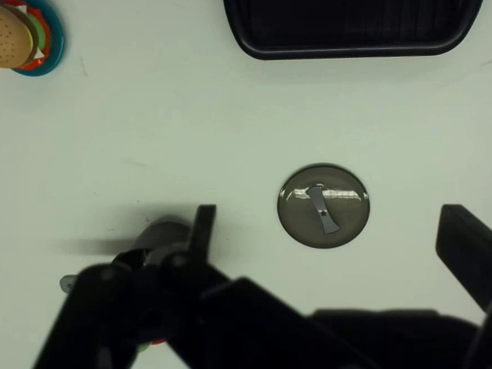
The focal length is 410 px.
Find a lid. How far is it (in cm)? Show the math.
Pixel: (302, 227)
Endpoints: (277, 206), (370, 206)
Size in the image = 370 − 277 = 93 px
Actual size ≈ 11.4 cm
Depth = focal length × actual size ÷ size in the image = 410 × 11.4 ÷ 93 = 50.3 cm
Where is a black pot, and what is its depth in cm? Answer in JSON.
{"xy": [159, 233], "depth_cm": 50.4}
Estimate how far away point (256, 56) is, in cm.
44.4
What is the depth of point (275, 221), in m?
0.530
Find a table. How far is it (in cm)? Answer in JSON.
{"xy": [154, 117], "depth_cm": 50.8}
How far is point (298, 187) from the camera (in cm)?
50.9
